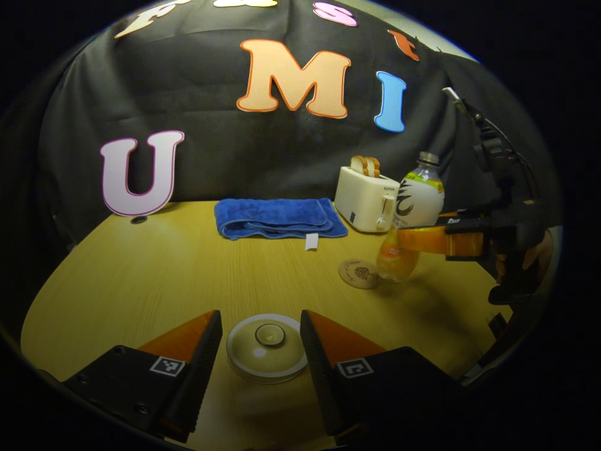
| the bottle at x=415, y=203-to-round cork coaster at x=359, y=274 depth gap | 5 in. |
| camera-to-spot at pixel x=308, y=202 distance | 24 in. |
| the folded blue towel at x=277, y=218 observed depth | 20 in. |
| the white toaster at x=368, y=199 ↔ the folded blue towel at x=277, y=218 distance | 9 in. |
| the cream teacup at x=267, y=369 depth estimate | 5 in. |
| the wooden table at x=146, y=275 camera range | 10 in. |
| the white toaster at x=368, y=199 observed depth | 19 in. |
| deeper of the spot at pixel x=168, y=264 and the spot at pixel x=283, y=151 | The spot at pixel x=283, y=151. |
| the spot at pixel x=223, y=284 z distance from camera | 12 in. |
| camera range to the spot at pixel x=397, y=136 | 23 in. |
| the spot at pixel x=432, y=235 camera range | 8 in. |
